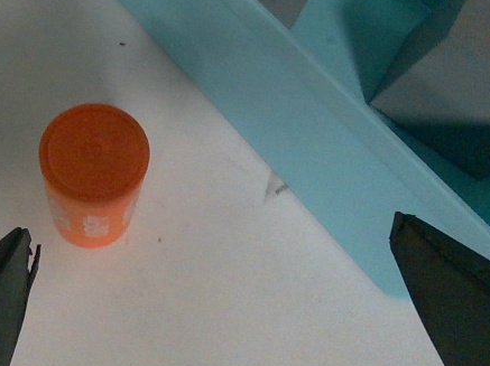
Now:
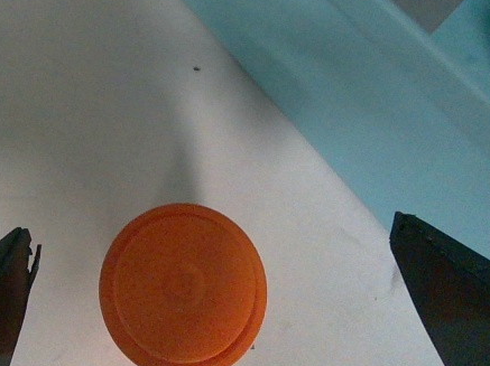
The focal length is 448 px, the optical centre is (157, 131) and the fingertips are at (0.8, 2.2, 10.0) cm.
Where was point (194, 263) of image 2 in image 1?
[103, 138]
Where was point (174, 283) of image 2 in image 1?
[88, 149]
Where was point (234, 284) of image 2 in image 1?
[128, 152]
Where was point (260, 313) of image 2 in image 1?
[143, 168]
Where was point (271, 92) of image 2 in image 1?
[179, 61]
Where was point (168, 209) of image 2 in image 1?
[88, 106]
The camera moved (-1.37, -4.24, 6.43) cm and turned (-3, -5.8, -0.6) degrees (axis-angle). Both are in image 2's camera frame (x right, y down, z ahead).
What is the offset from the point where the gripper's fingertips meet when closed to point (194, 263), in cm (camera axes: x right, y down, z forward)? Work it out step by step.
In image 1: (103, 138)
Lens distortion: small
With the camera's turn undone = (103, 138) rotated by (3, 5.8, 0.6) degrees = (149, 114)
Parallax in y = 114 − 263 = -149 px
Pixels from centre = 114 − 131 = -17 px
Depth = (focal length × move down − pixels from centre × move ahead) / parallax = (448 × (-4.24) − (-17) × 6.43) / (-149) = (-1899.52 − (-109.31)) / (-149) = -1790.21 / (-149) = 12.0 cm
Right of the camera = (x − centre x) × depth / focal length = (194 − 157) × 12.0 / 448 = 1.0 cm
Down from the camera = (y − centre y) × depth / focal length = (263 − 131) × 12.0 / 448 = 3.5 cm
From the fingertips = (right, down, depth) − fingertips = (1.0, 3.5, 12.0) − (0.8, 2.2, 10.0) = (0.2, 1.3, 2.0) cm
Between the fingers? no
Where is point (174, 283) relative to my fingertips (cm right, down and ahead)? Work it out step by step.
In image 1: (88, 149)
Lens distortion: small
With the camera's turn undone = (88, 149) rotated by (3, 5.8, 0.6) degrees = (134, 125)
Parallax in y = 125 − 283 = -158 px
Pixels from centre = 125 − 131 = -6 px
Depth = (focal length × move down − pixels from centre × move ahead) / parallax = (448 × (-4.24) − (-6) × 6.43) / (-158) = (-1899.52 − (-38.58)) / (-158) = -1860.94 / (-158) = 11.8 cm
Right of the camera = (x − centre x) × depth / focal length = (174 − 157) × 11.8 / 448 = 0.4 cm
Down from the camera = (y − centre y) × depth / focal length = (283 − 131) × 11.8 / 448 = 4.0 cm
From the fingertips = (right, down, depth) − fingertips = (0.4, 4.0, 11.8) − (0.8, 2.2, 10.0) = (-0.4, 1.8, 1.8) cm
Between the fingers? no
